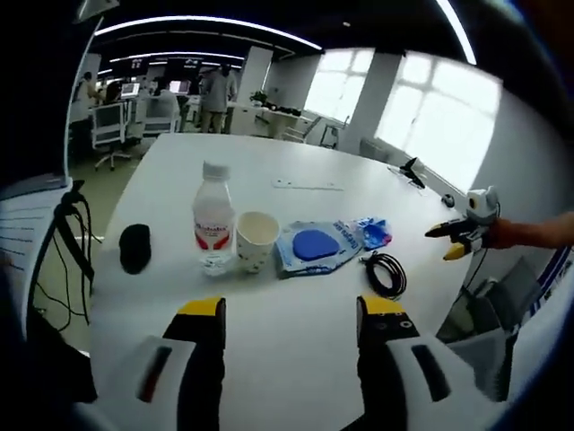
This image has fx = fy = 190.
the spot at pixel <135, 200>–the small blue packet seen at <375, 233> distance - 0.64 meters
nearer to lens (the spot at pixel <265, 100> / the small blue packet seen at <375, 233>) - the small blue packet seen at <375, 233>
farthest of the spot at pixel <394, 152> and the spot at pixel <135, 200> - the spot at pixel <394, 152>
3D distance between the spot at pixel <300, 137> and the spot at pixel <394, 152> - 1.45 meters
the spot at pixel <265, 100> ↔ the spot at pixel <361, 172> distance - 3.16 meters
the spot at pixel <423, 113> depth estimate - 1.94 meters
